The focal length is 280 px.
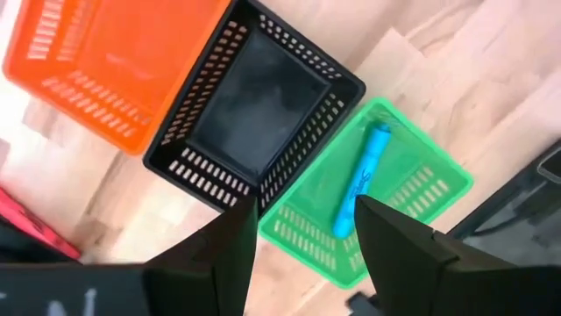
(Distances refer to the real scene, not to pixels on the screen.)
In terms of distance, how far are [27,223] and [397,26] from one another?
422 mm

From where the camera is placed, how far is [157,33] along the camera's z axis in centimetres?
24.1

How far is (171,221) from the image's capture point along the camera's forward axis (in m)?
0.318

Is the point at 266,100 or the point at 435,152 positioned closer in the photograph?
the point at 435,152

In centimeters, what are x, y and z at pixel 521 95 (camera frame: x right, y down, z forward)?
(21.5, -5.9, 25.2)

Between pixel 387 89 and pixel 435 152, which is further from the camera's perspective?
pixel 387 89

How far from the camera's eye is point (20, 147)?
0.289 metres

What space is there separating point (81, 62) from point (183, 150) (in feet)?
0.385

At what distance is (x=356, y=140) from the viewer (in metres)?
0.272

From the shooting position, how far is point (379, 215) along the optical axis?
0.085 meters

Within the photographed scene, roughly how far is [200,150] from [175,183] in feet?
0.165

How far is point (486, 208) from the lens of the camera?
0.971 feet

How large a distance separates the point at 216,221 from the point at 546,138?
32.9 cm

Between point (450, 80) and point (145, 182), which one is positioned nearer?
point (450, 80)

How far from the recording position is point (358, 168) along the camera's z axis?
27.0 centimetres

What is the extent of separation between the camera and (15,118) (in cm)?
27.8

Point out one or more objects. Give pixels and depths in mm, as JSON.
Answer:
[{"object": "green tray", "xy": [430, 171], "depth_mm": 260}]

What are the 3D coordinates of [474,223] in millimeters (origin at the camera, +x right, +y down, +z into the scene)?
(207, 68, 303)
